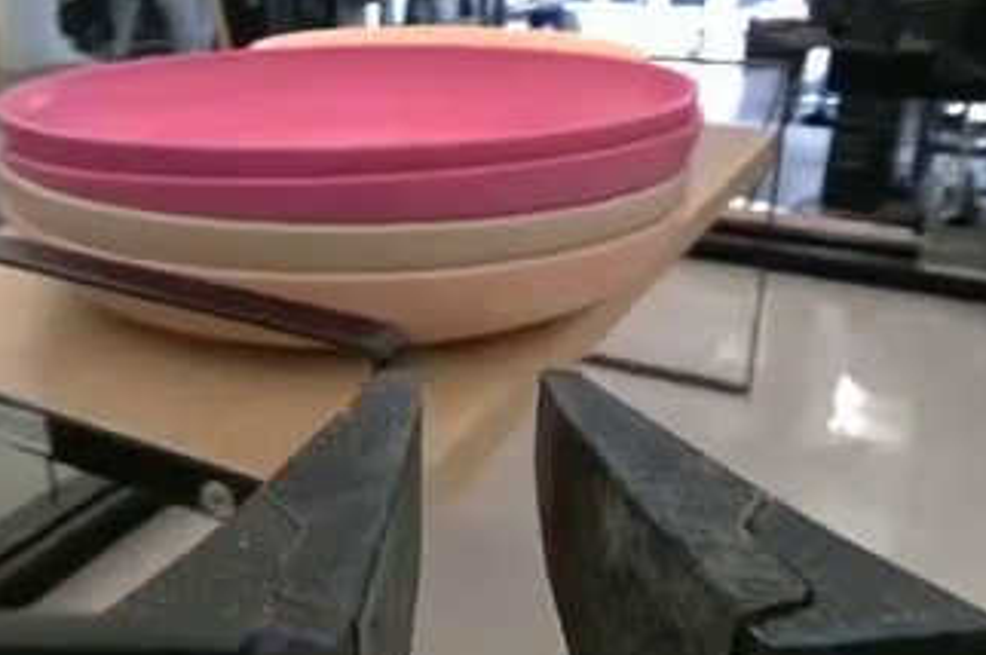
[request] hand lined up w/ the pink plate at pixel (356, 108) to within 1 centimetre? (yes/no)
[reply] No
